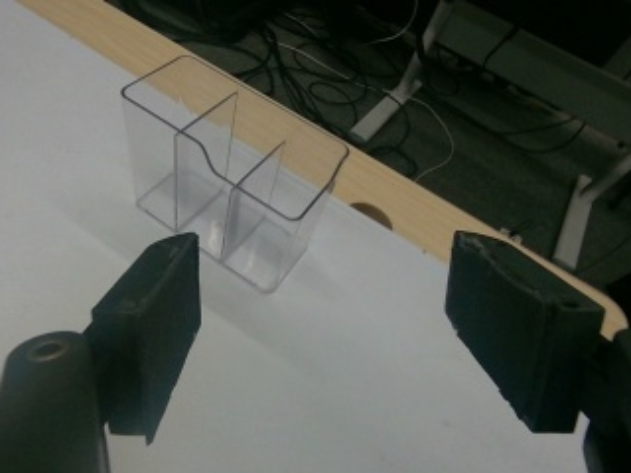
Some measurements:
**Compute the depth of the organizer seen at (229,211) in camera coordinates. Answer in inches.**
about 10.3 inches

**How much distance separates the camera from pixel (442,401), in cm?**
about 29.2 centimetres

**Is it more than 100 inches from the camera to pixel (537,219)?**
no

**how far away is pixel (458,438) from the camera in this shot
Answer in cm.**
about 27.9 centimetres

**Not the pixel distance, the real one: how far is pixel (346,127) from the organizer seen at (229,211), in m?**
about 1.305 metres

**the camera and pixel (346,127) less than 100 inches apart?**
yes

